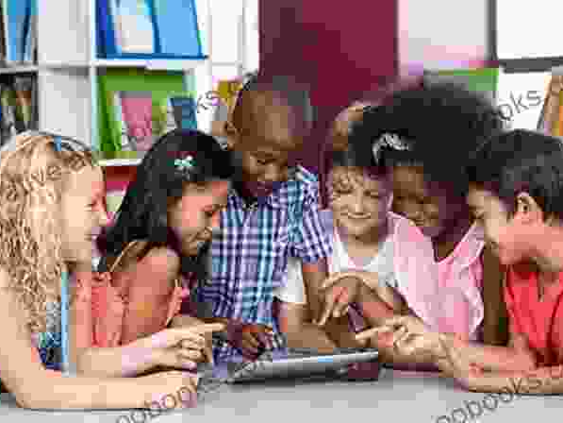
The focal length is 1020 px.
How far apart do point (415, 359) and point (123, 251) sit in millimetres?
599

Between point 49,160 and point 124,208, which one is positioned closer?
point 49,160

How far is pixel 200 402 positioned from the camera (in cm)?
162

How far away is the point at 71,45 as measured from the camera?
3.89 m

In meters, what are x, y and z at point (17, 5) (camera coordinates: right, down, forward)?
(-1.04, -0.81, 3.99)

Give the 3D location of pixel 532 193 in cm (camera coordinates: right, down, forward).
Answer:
(41, -3, 168)

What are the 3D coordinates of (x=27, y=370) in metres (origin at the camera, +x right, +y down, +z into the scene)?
(-0.40, 0.25, 1.58)

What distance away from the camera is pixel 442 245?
81.9 inches

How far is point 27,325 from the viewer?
1.63 metres

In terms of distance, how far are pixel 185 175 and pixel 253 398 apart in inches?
20.0

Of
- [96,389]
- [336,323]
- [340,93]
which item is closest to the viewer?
[96,389]

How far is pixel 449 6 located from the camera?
2.83 metres

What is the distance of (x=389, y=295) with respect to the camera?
2.05m

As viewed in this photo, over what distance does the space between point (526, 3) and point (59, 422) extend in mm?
2819

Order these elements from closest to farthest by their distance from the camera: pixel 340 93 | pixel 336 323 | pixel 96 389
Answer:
pixel 96 389 < pixel 336 323 < pixel 340 93

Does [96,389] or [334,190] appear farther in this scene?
[334,190]

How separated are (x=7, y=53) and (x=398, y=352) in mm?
2644

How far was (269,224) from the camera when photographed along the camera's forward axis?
2121 mm

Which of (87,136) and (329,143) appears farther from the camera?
(87,136)

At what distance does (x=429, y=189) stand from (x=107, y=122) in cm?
218

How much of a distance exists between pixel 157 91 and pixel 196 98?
0.74 feet

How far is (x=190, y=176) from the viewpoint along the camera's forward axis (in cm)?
196

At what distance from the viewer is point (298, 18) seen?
9.17 ft
